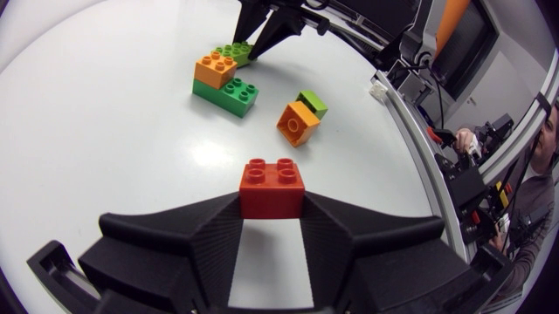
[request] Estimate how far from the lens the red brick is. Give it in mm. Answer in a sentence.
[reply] The depth is 98 mm.
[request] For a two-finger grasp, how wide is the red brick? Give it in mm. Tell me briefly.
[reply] Approximately 32 mm.
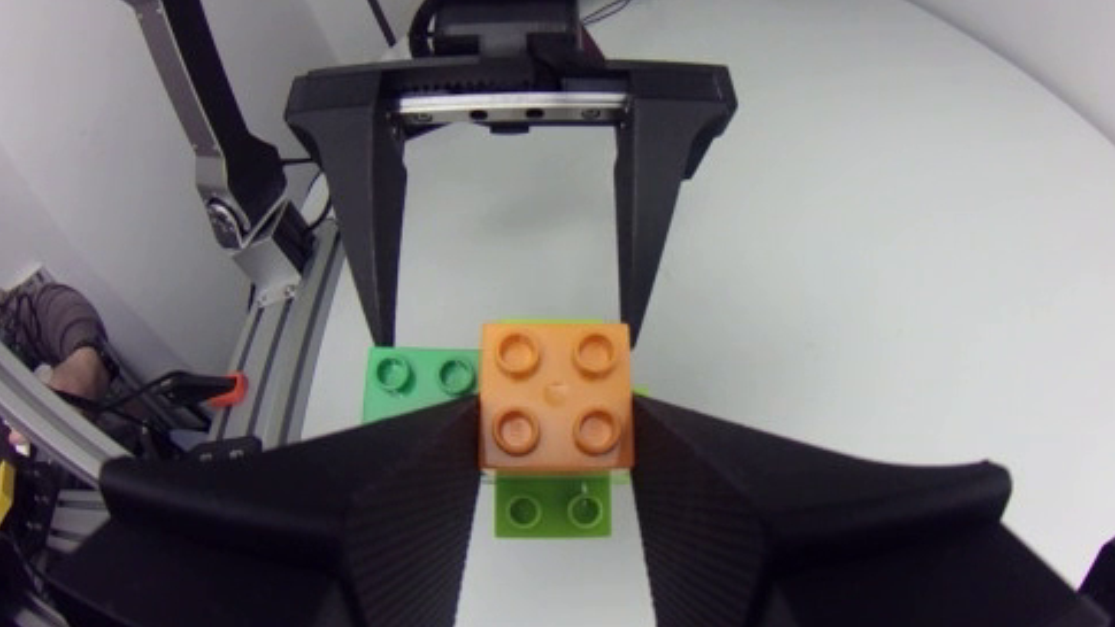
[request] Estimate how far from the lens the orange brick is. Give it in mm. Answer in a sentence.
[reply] The depth is 109 mm.
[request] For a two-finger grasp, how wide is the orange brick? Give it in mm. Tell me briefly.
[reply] Approximately 33 mm.
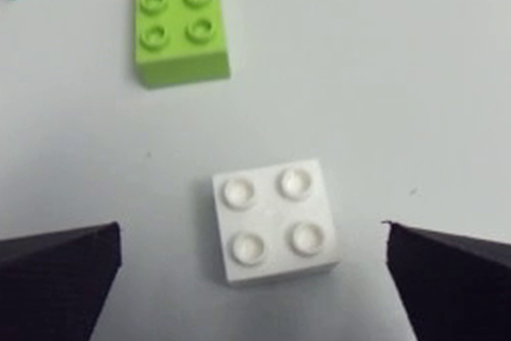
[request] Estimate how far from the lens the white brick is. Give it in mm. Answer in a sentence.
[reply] The depth is 126 mm.
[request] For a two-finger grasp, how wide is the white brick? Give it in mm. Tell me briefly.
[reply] Approximately 32 mm.
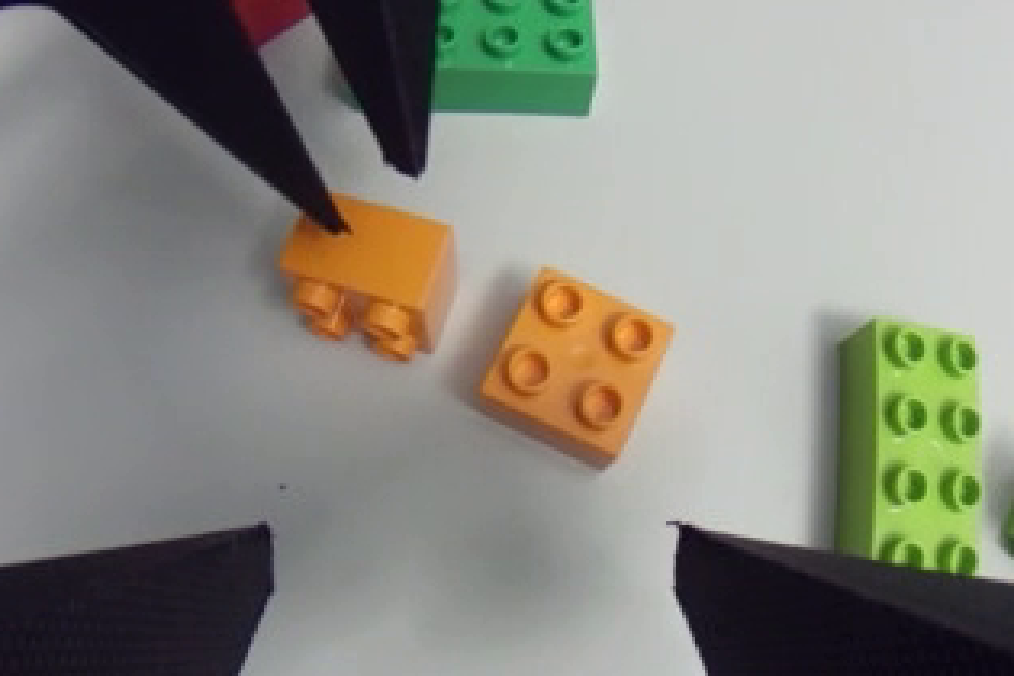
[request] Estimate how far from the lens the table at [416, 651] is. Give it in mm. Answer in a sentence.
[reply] The depth is 150 mm.
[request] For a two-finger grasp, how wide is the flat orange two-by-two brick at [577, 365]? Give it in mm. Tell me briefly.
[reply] Approximately 32 mm.
